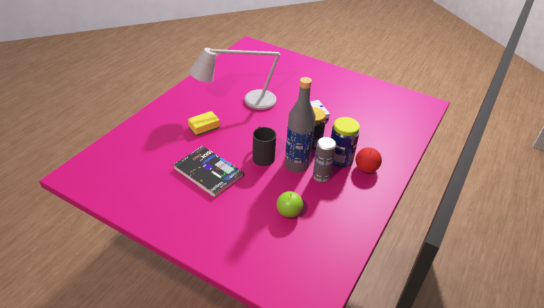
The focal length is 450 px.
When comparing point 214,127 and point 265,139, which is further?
point 214,127

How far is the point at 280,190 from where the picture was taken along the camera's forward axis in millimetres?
1299

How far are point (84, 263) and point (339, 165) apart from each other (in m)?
1.287

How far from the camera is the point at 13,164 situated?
8.008 ft

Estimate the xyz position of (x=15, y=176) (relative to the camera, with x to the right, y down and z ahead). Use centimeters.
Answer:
(-134.6, 11.6, 237.7)

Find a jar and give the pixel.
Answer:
(345, 140)

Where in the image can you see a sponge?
[203, 123]

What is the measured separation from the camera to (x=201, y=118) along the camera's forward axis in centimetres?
147.9

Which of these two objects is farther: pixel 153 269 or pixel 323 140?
pixel 153 269

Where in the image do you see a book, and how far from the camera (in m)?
(208,171), 1.320 m

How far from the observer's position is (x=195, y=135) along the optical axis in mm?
1462

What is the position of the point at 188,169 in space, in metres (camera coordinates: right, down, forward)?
(-0.243, 0.044, 1.324)

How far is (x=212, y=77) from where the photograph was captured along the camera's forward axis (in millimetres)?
1461

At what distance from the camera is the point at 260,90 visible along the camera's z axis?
5.410ft

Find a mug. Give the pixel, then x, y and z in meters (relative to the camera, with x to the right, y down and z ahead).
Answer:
[263,148], at (-0.023, -0.016, 1.326)

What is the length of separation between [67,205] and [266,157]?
1358 millimetres

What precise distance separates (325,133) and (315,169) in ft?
0.758

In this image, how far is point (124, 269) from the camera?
78.01 inches

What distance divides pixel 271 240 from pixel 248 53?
2.086ft

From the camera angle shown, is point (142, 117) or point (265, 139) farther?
point (142, 117)

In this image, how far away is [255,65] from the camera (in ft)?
5.938
